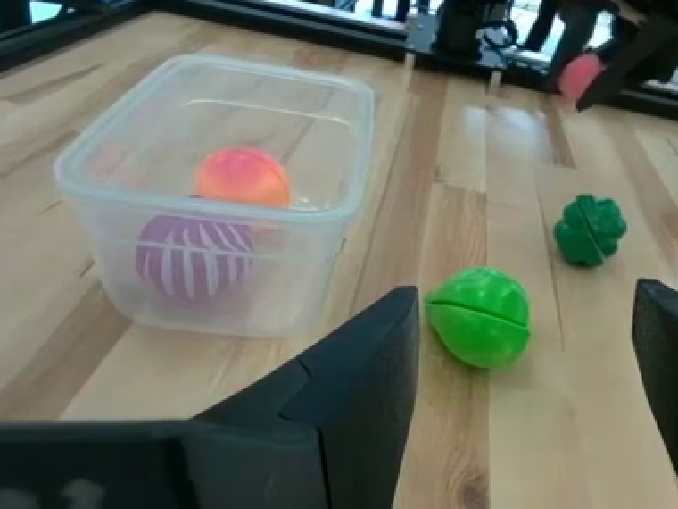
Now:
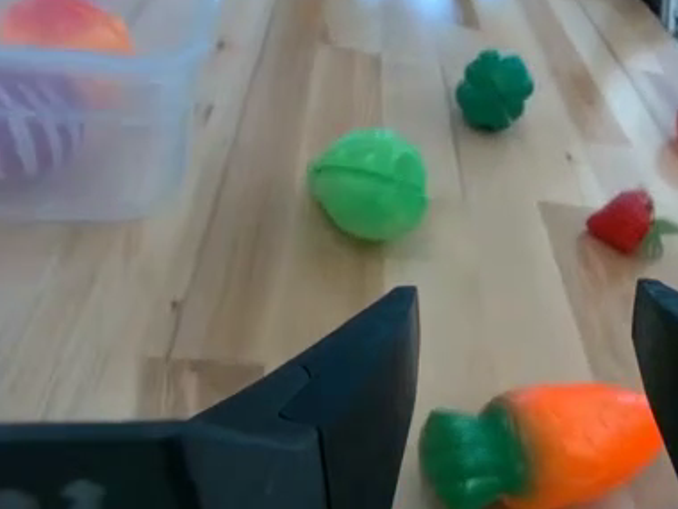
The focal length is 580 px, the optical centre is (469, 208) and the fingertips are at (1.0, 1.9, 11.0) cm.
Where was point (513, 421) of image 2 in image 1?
out of view
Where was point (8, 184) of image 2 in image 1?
[195, 303]
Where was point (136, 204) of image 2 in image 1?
[287, 325]
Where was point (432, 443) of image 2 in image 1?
out of view
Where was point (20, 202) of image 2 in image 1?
[201, 318]
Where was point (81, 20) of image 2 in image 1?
[257, 173]
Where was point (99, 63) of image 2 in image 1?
[273, 212]
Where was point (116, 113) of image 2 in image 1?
[282, 252]
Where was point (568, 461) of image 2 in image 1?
out of view
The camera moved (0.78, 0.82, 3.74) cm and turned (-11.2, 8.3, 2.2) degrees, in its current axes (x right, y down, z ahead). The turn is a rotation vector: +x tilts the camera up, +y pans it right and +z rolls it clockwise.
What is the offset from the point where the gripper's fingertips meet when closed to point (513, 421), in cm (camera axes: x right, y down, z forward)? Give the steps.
Same point in image 1: out of view, so can't triangulate
Depth by eye ≈ 18.3 cm
Right of the camera = (x - centre x) · depth / focal length = (513 - 469) · 18.3 / 580 = 1.4 cm
Down from the camera = (y - centre y) · depth / focal length = (421 - 208) · 18.3 / 580 = 6.7 cm
Offset = (right, down, depth) - fingertips = (1.4, 6.7, 18.3) - (1.0, 1.9, 11.0) = (0.4, 4.8, 7.3) cm
If I closed now, would that point be between the fingertips? no
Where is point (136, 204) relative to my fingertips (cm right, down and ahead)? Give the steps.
Same point in image 1: (287, 325)
Lens distortion: small
With the camera's turn undone = (287, 325) rotated by (11.2, -8.3, -2.2) degrees = (197, 222)
Shift in x = 197 - 136 = 61 px
Pixels from centre = 197 - 469 = -272 px
Depth = (focal length · move right - pixels from centre · move ahead) / shift = (580 · 0.78 - (-272) · 3.74) / 61 = (452.4 - (-1017.28)) / 61 = 1469.68 / 61 = 24.1 cm
Right of the camera ≈ -14.0 cm
Down from the camera ≈ -0.2 cm
Offset = (right, down, depth) - fingertips = (-14.0, -0.2, 24.1) - (1.0, 1.9, 11.0) = (-15.0, -2.1, 13.1) cm
If I closed now, would that point be between the fingertips? no
